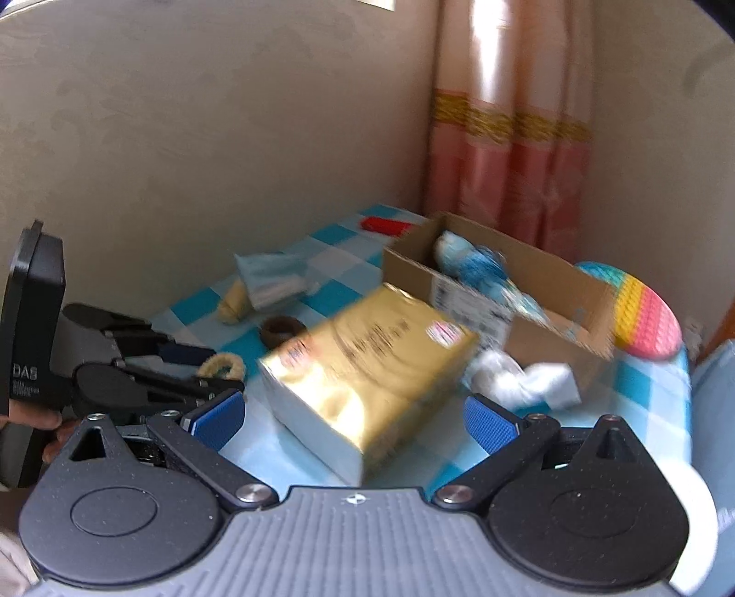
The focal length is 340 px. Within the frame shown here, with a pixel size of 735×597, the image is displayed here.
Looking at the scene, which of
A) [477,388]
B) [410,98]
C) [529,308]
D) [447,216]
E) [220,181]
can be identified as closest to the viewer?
[477,388]

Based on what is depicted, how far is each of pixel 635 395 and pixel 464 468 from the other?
22.3cm

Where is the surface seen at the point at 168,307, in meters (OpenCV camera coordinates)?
(-0.221, -0.010, 0.354)

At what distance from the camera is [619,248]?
0.844 metres

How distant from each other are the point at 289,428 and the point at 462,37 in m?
0.657

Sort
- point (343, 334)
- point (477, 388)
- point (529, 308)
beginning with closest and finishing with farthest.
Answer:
point (343, 334), point (477, 388), point (529, 308)

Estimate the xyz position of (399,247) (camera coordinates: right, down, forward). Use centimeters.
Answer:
(4.2, -6.9, 33.6)

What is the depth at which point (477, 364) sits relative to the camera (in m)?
0.266

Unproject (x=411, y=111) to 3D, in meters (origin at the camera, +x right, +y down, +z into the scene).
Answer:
(0.097, -0.371, 0.537)

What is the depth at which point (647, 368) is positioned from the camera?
0.296m

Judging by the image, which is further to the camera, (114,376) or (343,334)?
(343,334)

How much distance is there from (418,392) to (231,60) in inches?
14.24

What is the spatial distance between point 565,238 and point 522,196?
1.478 ft

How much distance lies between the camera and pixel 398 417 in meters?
0.193

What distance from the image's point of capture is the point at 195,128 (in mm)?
282

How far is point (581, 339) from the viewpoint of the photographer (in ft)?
1.062

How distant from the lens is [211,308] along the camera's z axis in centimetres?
35.5

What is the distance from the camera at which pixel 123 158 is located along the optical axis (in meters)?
0.238

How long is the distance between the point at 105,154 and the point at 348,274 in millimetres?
304

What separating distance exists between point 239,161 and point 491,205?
40.8cm

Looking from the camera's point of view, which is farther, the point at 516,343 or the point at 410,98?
the point at 410,98

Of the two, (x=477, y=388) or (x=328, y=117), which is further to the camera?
(x=328, y=117)

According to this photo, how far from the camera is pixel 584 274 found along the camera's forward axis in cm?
31.1
